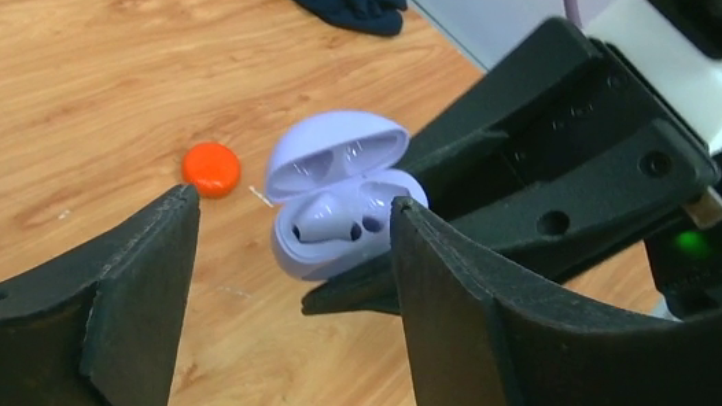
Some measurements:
From the camera, how far is the lavender charging case?
[A] 0.157 meters
[B] 0.220 meters
[C] 0.111 meters
A
Would a 0.098 meters slot accommodate the lavender charging case widthwise?
[A] Yes
[B] No
A
